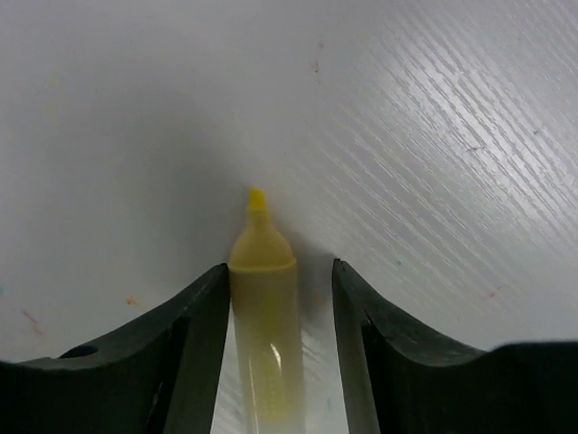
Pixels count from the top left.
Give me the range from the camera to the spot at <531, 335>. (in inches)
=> 6.2
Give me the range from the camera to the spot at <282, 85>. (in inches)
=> 5.3
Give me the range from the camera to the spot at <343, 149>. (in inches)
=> 5.5
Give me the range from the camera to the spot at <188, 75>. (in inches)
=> 5.3
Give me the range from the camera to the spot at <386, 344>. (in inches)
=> 2.9
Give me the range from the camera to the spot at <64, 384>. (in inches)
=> 1.8
